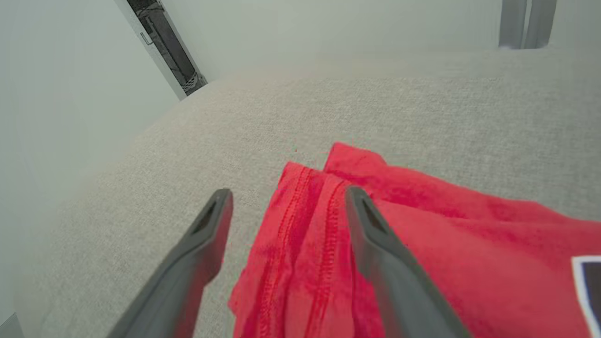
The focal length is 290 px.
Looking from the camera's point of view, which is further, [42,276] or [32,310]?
[42,276]

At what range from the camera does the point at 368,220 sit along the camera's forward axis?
3.57 inches

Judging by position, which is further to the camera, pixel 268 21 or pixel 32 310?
pixel 268 21

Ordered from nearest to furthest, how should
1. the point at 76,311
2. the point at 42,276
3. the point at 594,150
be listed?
the point at 594,150
the point at 76,311
the point at 42,276

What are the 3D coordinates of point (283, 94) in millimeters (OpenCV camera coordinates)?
(-26, -110, 422)

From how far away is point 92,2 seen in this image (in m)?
0.664

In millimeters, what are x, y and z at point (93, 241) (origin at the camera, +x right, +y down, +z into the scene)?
(-229, 81, 293)

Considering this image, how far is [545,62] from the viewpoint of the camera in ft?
0.957

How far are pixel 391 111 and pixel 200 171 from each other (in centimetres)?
21.8

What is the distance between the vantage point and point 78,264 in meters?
0.274

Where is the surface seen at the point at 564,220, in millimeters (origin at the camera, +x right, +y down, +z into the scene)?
(140, 27, 157)

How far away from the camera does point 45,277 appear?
0.923 ft

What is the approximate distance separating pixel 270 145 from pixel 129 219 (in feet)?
0.579

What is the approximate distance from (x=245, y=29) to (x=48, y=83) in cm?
52.2

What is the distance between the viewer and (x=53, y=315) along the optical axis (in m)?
0.239

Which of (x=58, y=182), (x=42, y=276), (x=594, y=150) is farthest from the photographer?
(x=58, y=182)

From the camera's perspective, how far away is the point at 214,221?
0.088m

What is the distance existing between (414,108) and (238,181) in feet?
0.623

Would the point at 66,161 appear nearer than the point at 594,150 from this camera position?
No

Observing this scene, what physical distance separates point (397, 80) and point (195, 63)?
2.914 ft

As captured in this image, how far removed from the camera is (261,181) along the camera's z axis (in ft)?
0.887

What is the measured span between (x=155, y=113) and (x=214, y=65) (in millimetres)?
273

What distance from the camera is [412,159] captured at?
23.5 cm
